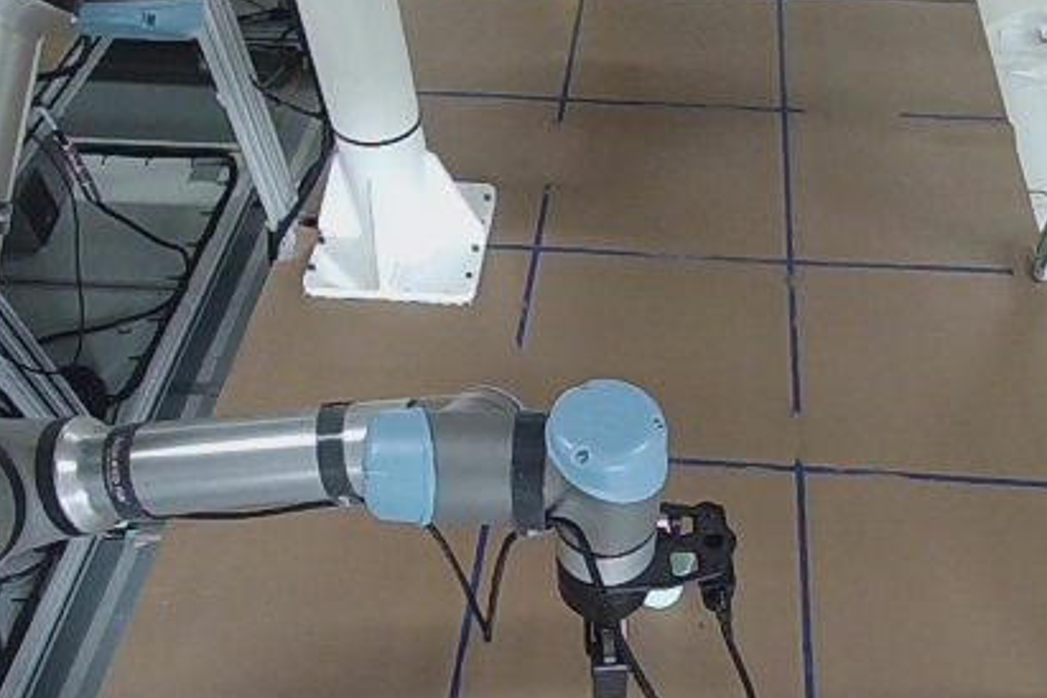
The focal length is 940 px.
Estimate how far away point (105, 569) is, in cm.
210.5
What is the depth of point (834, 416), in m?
1.290
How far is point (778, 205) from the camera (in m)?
1.553
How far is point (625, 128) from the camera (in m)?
1.662
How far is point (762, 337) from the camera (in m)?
1.373
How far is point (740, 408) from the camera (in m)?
1.299
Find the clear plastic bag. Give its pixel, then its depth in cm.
(1045, 44), 196.0 cm
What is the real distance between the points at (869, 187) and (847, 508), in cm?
65.7
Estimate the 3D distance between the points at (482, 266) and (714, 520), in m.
0.858
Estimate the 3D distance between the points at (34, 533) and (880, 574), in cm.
88.0
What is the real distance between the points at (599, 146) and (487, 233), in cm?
29.6
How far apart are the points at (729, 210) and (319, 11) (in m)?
0.688
